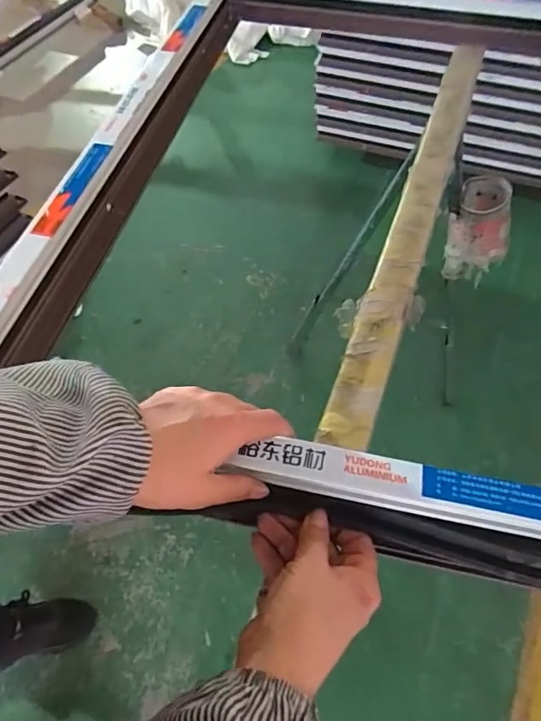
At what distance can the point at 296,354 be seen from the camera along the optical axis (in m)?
1.384

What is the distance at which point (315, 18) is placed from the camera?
892 mm

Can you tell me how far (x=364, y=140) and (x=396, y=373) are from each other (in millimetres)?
969

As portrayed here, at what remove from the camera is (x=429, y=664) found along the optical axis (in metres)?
1.009

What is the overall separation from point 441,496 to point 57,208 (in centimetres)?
43.9

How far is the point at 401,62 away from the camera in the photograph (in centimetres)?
158.8

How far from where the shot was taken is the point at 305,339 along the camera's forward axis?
1375 mm

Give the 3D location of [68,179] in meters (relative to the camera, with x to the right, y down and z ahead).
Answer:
(-0.213, -0.190, 0.524)

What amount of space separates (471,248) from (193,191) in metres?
1.321

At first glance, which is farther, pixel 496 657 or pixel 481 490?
pixel 496 657

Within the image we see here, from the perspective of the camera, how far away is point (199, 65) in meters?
0.770

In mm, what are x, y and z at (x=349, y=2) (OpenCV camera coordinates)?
(134, -606, 846)

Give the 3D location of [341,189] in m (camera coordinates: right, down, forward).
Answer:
(0.259, -0.619, 1.806)

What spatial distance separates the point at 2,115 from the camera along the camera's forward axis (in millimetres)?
2382

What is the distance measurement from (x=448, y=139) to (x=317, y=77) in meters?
1.373

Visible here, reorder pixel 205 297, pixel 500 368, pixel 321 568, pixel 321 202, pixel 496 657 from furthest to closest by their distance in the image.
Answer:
pixel 321 202, pixel 205 297, pixel 500 368, pixel 496 657, pixel 321 568

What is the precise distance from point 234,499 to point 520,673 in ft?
3.299

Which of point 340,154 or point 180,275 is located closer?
point 180,275

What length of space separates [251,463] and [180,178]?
1875mm

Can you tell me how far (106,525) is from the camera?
1.179 metres

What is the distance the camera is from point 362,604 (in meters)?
0.303

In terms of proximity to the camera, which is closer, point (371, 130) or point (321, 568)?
point (321, 568)

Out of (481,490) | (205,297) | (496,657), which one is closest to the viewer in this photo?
(481,490)
